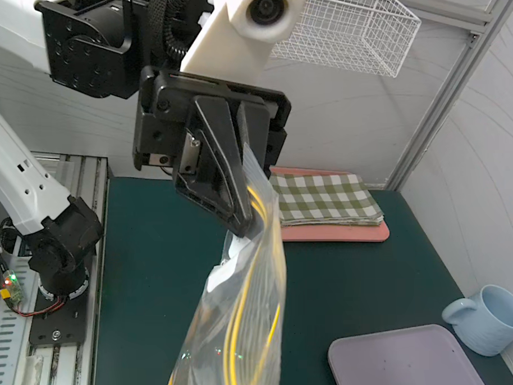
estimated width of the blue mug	12.3 cm
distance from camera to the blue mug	67.5 cm
